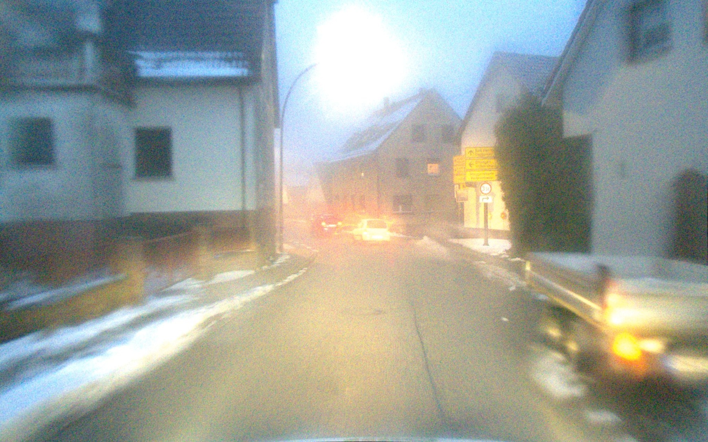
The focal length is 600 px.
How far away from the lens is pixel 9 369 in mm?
5507

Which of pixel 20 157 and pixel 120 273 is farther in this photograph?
pixel 20 157

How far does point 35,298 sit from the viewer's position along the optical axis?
691cm

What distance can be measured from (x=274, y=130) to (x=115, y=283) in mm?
15962

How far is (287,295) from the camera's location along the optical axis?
37.5ft

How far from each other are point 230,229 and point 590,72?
377 inches

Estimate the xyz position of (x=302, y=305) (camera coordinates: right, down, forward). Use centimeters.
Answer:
(-100, 147, 1041)

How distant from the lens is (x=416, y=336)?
25.4 ft

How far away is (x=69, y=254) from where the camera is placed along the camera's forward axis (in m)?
8.65

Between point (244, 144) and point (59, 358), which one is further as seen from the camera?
point (244, 144)

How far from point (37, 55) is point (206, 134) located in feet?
14.2

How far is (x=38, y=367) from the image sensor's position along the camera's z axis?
5558mm

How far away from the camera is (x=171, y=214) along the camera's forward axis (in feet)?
49.9

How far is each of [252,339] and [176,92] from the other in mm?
9609

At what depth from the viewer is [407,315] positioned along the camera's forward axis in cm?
944

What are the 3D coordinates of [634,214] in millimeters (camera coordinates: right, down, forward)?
(6012, -54, 13011)

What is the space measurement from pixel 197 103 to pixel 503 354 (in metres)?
11.0

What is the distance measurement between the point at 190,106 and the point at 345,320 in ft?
28.2

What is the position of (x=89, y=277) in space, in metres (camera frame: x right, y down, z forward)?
(-3.79, 0.80, 8.34)

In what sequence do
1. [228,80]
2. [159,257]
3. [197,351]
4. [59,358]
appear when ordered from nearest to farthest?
1. [59,358]
2. [197,351]
3. [159,257]
4. [228,80]

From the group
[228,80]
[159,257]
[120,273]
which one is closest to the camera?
[120,273]

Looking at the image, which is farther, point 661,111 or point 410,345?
point 661,111

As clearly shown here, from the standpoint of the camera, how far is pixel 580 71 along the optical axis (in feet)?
47.7
